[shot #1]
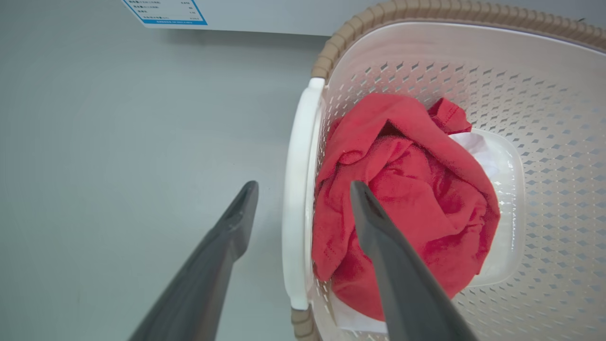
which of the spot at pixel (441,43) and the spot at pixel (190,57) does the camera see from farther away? spot at pixel (190,57)
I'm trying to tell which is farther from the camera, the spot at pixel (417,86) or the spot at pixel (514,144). spot at pixel (514,144)
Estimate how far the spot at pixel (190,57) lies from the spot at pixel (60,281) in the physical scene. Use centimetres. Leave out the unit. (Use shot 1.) 29.6
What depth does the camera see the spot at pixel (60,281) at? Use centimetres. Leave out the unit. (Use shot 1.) 23.9
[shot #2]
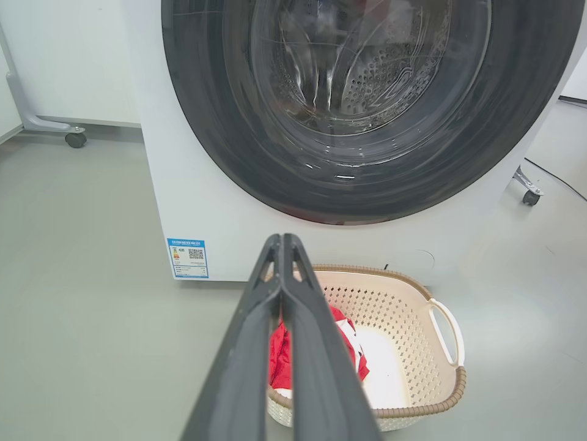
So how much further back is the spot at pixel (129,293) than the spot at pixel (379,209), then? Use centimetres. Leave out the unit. 11.8
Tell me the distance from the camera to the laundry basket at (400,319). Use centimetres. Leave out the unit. 55.0
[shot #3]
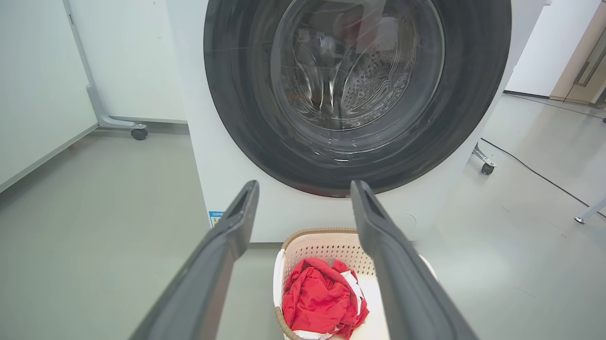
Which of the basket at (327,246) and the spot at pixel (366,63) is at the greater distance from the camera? basket at (327,246)
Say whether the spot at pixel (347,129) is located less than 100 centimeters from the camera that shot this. Yes
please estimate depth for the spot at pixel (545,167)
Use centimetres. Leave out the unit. 120.4
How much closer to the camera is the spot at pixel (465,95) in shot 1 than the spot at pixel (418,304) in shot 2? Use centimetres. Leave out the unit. 30.9
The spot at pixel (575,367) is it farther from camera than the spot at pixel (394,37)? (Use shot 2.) Yes
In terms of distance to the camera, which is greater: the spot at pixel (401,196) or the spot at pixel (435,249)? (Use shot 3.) spot at pixel (435,249)
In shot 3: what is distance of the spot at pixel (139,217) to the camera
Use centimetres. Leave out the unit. 69.6
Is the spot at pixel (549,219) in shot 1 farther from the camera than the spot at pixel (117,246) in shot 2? No
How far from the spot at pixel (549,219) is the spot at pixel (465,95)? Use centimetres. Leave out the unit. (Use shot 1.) 14.9
